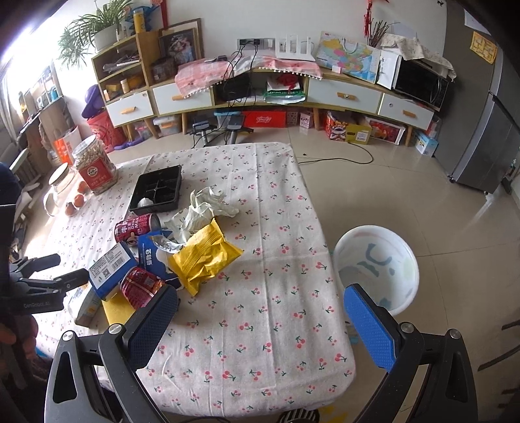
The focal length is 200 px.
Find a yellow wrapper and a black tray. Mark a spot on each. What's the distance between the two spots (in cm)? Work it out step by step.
Yellow wrapper: at (206, 253), depth ~ 25.5 cm
Black tray: at (159, 185), depth ~ 40.1 cm
Gap across the image ~ 20.2 cm
Depth gap = 40.1 - 25.5 = 14.6 cm
Straight-line distance = sqrt(gap across the image**2 + depth gap**2) = sqrt(20.2**2 + 14.6**2) = 24.9 cm
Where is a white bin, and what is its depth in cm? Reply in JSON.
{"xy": [372, 257], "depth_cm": 42.7}
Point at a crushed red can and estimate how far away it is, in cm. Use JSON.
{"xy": [139, 285], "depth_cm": 24.1}
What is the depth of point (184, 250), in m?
0.260
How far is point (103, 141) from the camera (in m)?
1.070
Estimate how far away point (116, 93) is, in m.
0.844
